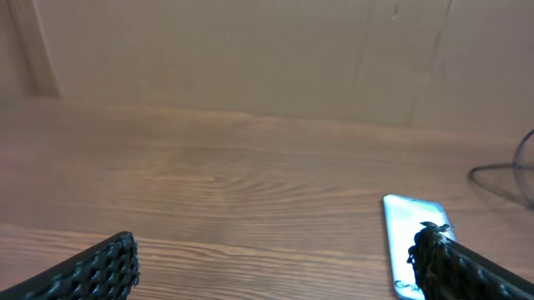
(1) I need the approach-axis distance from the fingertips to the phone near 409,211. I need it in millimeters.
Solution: 215 millimeters
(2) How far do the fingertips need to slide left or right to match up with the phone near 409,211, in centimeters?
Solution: Right 18.7 centimeters
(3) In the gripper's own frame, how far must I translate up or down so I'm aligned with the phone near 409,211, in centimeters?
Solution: Down 15.7 centimeters
